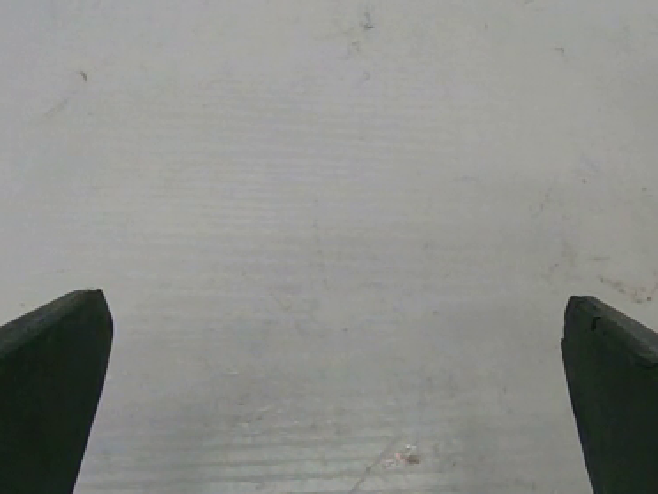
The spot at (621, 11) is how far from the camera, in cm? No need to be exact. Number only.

27

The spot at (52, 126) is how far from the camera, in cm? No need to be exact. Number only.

24

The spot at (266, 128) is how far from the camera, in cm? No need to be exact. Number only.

24

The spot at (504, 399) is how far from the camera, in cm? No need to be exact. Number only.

21

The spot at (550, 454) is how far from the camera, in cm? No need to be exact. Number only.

20

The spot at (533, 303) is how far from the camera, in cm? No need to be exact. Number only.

22

